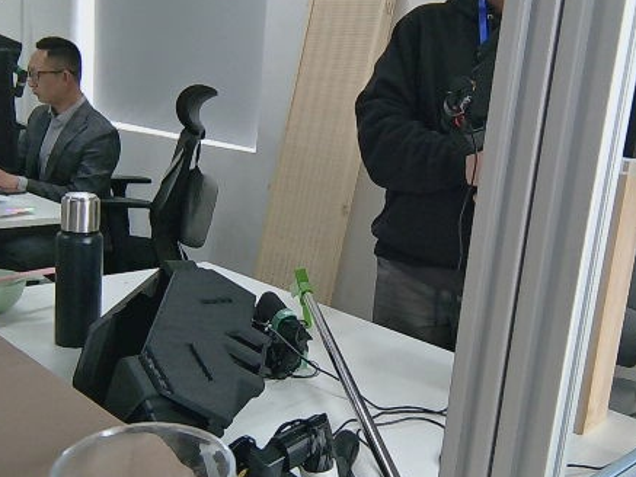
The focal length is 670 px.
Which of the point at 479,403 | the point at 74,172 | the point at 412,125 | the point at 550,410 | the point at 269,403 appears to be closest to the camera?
the point at 550,410

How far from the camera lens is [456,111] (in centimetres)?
122.7

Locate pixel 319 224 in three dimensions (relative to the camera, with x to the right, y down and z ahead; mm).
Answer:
(7, -58, 2810)

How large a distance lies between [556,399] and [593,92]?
0.150m

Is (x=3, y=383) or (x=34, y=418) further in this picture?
(x=3, y=383)

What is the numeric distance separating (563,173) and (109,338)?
61.9cm

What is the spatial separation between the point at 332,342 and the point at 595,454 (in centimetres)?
40.3

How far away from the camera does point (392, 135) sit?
4.366 feet

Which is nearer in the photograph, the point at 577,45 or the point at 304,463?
the point at 577,45

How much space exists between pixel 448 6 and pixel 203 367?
955 millimetres

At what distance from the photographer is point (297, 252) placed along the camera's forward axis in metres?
2.878

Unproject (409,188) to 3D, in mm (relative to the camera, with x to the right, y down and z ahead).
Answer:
(183, -100, 1336)

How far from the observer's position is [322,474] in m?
0.650

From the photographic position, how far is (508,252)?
13.27 inches

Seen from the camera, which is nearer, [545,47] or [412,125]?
[545,47]

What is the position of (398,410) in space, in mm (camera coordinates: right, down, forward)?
(117, 251, 975)

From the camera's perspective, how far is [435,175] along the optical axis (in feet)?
4.199

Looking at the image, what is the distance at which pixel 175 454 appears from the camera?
26.9cm

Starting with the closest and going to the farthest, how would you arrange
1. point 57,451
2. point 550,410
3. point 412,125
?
point 550,410, point 57,451, point 412,125

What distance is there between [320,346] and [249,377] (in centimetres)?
40.7

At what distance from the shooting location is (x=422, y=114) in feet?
4.502

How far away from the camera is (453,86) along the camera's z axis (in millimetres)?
1244

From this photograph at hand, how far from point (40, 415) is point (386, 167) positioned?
2.788ft
